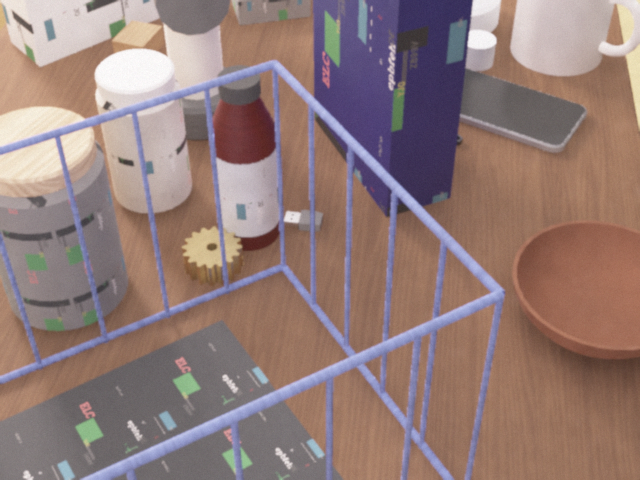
Prompt: How far is the jar @ (53, 226) from where the picture was taken? Say it as you would aloud.
Response: sixty-two centimetres

Prompt: Need to know the nearer one: the phone @ (519, 112) or point (52, 445).
Response: point (52, 445)

Prompt: how far away is the bowl @ (583, 286) from the camera in this shot
Say it as you would aloud.
Response: seventy-two centimetres

Prompt: How distant is the bowl @ (583, 286) from the phone @ (519, 112)? Say it as you would aloud.
Response: twenty-one centimetres

Prompt: whats closer to the camera the gear @ (209, 256) or point (464, 112)
Response: the gear @ (209, 256)

Prompt: How far off is point (525, 198) from whoever took this picture? Say it as you would aloud.
Response: eighty centimetres

Prompt: Depth to point (157, 141), please. Say it as you would aloud.
Response: seventy-four centimetres

